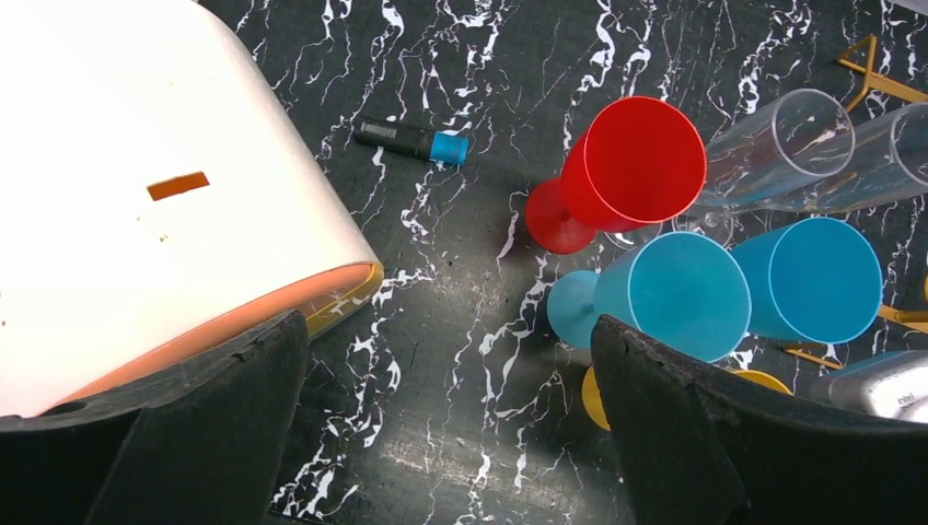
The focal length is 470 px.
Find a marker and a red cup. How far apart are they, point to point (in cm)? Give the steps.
Marker: at (414, 141), depth ≈ 43.9 cm
Red cup: at (629, 183), depth ≈ 36.6 cm
Gap across the image ≈ 18.1 cm
Depth gap = 43.9 - 36.6 = 7.3 cm
Total distance = √(gap across the image² + depth gap²) = √(18.1² + 7.3²) = 19.5 cm
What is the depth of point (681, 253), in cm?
32.4
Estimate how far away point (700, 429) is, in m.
0.08
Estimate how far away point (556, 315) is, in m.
0.44
